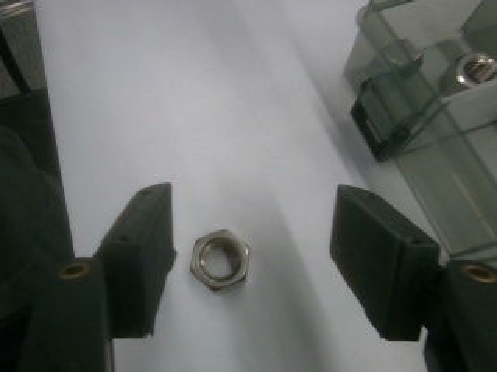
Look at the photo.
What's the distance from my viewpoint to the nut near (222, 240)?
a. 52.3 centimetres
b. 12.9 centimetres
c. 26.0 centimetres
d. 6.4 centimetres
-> b
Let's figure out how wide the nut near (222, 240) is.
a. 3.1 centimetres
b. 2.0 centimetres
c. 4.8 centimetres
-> b
